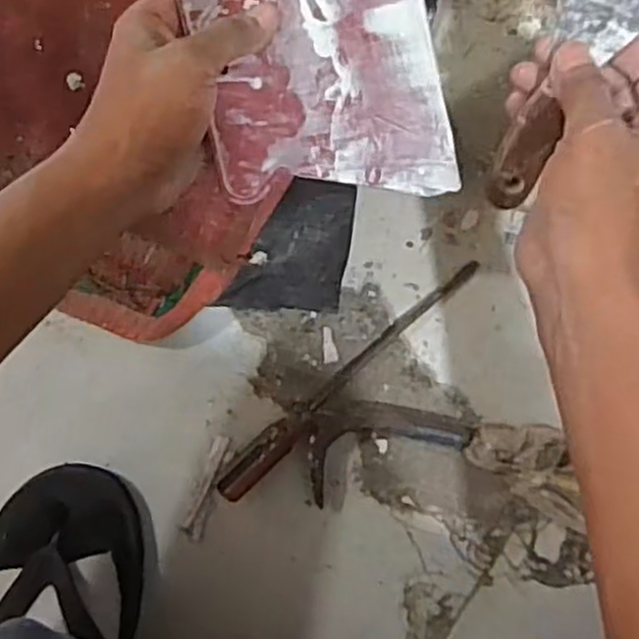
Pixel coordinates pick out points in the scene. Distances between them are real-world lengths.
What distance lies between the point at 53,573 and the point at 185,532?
88 mm

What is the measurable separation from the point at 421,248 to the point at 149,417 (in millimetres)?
216

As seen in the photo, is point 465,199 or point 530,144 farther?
point 465,199

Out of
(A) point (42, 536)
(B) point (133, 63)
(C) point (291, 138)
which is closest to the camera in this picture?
(B) point (133, 63)

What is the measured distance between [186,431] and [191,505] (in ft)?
0.158

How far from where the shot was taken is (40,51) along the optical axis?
488 mm

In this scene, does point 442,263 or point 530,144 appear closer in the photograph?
point 530,144

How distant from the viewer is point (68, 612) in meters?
0.484

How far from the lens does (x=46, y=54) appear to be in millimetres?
489

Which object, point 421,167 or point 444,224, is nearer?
point 421,167

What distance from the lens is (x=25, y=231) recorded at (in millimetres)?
325

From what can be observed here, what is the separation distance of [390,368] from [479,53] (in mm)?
220

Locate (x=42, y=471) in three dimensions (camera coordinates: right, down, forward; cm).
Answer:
(-19.0, 10.3, 52.2)

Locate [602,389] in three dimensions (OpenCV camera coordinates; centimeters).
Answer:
(12.0, 2.8, 36.2)

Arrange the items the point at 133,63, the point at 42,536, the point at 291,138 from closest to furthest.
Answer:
the point at 133,63
the point at 291,138
the point at 42,536

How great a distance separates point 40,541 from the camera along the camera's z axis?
1.650 ft

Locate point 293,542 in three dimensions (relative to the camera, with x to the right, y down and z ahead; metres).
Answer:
(-0.020, 0.144, 0.532)

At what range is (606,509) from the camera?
0.363 metres

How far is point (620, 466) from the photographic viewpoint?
35.8 cm

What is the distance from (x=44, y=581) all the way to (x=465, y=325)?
0.314m

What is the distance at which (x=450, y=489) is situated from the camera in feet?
1.751

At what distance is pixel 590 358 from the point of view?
365mm

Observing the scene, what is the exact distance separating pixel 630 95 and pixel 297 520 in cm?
32.5
